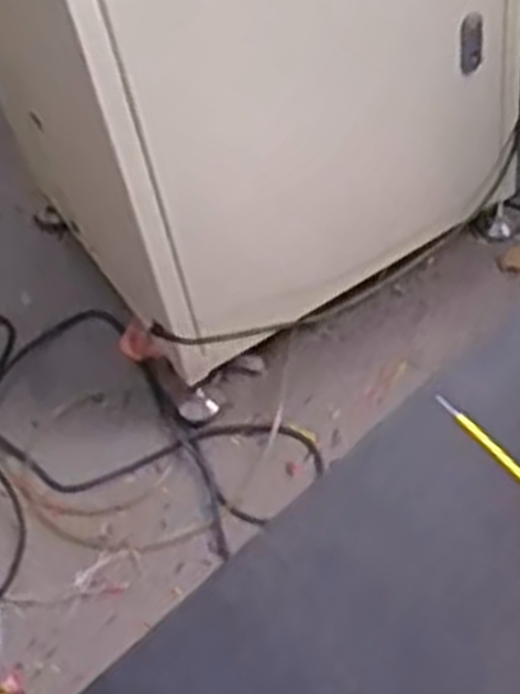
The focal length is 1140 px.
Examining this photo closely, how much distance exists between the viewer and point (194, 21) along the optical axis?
1.091 m

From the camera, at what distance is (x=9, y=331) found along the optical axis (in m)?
1.684

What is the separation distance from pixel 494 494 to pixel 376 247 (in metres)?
0.947

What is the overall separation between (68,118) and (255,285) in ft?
1.121

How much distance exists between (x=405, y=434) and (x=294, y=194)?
31.67 inches

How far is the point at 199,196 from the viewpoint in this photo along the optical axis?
125.8 centimetres

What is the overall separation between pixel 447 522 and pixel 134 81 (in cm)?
67.7

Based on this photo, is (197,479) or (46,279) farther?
(46,279)

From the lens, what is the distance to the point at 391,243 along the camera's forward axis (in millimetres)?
1489

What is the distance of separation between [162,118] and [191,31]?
100 mm

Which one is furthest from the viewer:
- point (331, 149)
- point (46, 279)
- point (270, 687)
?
point (46, 279)

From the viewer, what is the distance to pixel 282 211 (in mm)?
1348

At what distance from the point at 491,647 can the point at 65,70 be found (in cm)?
108.0

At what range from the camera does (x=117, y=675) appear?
536 millimetres

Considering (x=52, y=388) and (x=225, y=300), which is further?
(x=52, y=388)

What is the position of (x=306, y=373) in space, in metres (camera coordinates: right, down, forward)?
(0.064, 0.034, 1.521)

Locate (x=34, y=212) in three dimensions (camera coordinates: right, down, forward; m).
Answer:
(-0.347, -0.210, 1.802)

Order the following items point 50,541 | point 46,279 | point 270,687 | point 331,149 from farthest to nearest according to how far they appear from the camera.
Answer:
point 46,279
point 50,541
point 331,149
point 270,687

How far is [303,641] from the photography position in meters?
0.534

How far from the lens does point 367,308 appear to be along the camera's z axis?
1.544m

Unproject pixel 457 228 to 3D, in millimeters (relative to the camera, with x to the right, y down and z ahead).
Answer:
(270, -163, 1533)

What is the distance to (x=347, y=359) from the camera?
60.74 inches
